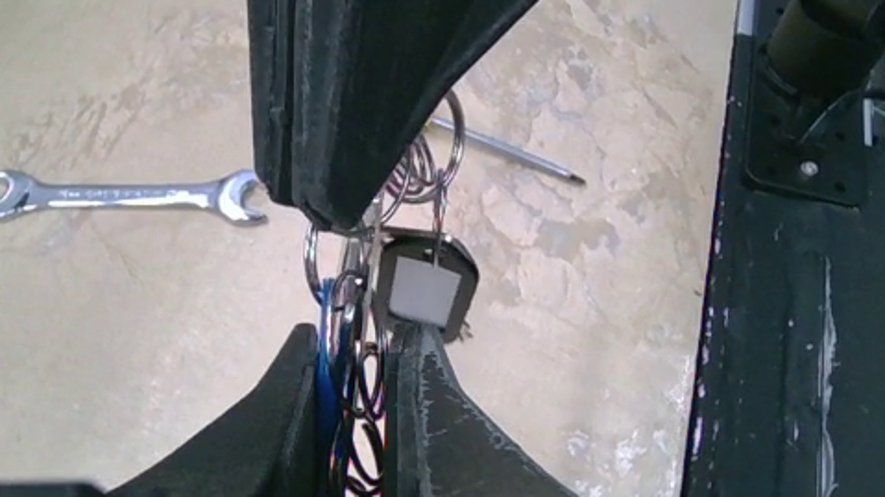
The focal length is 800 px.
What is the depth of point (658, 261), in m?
0.449
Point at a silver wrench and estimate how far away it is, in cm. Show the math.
Location: (30, 194)
Endpoints: (2, 197), (244, 197)
Size in pixels = 244 − 2 = 242 px
Physical size ≈ 14.0 cm
Depth = focal length × physical size ÷ size in pixels = 800 × 14.0 ÷ 242 = 46.3 cm
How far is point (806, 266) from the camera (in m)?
0.444
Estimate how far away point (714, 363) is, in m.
0.415
